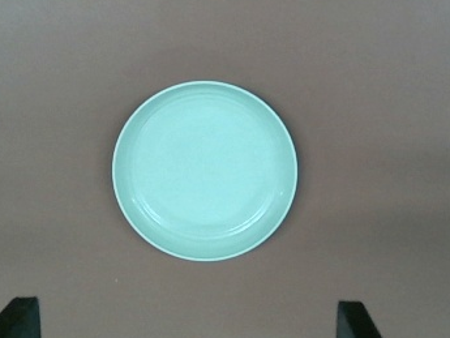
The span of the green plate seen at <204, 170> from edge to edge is 20 cm.
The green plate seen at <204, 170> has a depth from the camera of 56 cm.
